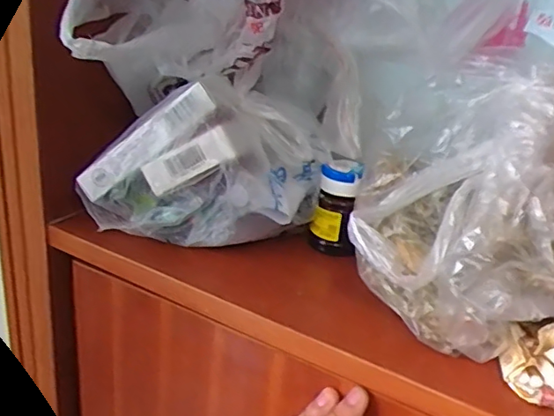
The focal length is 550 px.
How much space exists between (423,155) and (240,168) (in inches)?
5.04

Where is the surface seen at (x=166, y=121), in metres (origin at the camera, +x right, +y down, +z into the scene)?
(-0.082, -0.064, 0.409)

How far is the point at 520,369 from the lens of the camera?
1.081 ft

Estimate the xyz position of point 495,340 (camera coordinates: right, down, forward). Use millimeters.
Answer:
(132, 80, 332)

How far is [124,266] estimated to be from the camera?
1.371 ft

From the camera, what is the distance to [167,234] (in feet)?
1.390

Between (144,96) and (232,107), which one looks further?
(144,96)

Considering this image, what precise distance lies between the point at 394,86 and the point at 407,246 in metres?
0.127

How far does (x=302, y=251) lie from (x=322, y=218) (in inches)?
1.40

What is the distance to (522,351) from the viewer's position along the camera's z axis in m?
0.331

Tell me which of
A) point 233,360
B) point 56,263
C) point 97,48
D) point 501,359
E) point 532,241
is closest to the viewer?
point 532,241

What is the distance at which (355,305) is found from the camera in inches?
15.95

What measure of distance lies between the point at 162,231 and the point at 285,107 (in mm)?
157

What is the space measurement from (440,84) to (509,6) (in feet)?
0.223

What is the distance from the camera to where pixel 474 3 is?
0.380 metres

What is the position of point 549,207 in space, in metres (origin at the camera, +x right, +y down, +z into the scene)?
(0.157, 0.000, 0.317)

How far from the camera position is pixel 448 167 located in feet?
1.152

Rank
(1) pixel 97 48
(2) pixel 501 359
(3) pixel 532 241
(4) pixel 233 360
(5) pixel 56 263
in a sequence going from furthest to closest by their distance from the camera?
(5) pixel 56 263, (4) pixel 233 360, (1) pixel 97 48, (2) pixel 501 359, (3) pixel 532 241

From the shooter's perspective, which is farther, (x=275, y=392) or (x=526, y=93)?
(x=275, y=392)

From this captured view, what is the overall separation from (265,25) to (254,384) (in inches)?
10.63

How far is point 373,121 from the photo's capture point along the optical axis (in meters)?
0.428

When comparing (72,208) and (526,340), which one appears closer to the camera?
(526,340)

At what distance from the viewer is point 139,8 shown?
0.430 metres
